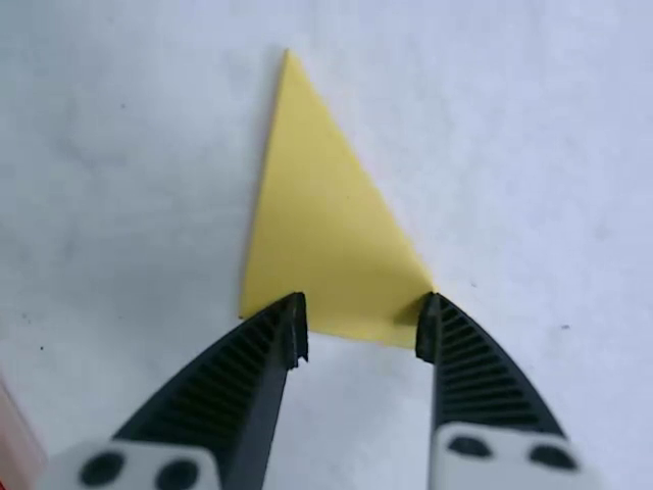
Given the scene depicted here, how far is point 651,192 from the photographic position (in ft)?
0.44

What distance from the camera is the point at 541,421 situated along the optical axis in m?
0.08

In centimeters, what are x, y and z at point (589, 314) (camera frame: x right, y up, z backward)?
(8.5, -2.4, -14.8)

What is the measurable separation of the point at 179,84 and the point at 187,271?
0.06 meters

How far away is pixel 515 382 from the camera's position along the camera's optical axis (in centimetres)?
9.2

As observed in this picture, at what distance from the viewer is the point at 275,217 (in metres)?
0.14

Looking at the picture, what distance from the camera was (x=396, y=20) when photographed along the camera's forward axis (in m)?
0.12

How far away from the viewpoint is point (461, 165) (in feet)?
0.44

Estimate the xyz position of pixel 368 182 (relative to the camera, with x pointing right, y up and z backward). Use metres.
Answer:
(0.014, 0.016, -0.134)

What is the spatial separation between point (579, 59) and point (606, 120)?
0.02 meters

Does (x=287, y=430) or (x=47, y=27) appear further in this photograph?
(x=287, y=430)

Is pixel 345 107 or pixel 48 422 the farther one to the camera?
pixel 48 422

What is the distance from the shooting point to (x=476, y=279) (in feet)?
0.48

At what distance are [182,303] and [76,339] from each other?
42 millimetres

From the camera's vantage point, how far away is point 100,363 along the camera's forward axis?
163 millimetres

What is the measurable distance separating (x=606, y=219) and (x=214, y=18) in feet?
0.41

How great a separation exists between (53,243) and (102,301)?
0.02 metres

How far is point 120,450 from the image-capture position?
7.6cm

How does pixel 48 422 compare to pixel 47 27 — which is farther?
pixel 48 422

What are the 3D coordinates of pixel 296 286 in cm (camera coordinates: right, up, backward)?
(-0.7, -1.5, -14.2)

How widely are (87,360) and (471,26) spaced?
16.1cm
